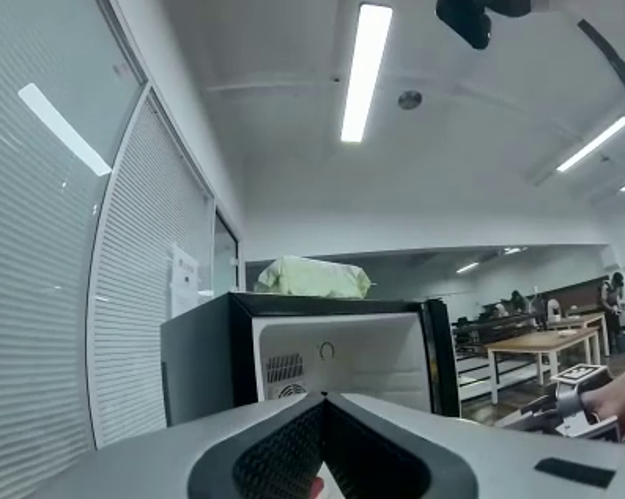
So which is further, point column 284, row 195 or point column 413, row 258?
Answer: point column 413, row 258
How much distance separates the camera from point column 466, row 391? Round it.
Answer: It's about 2.5 m away.
Camera-to-point column 521, row 359 range? Round it.
Answer: Maybe 2.8 m.
Give me the depth of point column 449, row 186. Round it.
Answer: Estimated at 3.3 m.
Between point column 449, row 186 and point column 284, row 195, how far is it? Round it.
Answer: About 2.4 m apart.
So how far is point column 413, row 258 from point column 466, row 391? Round it.
Answer: Roughly 2.2 m.
How far is point column 400, row 156 located from point column 521, row 359? Round it.
Answer: The distance is about 3.8 m.
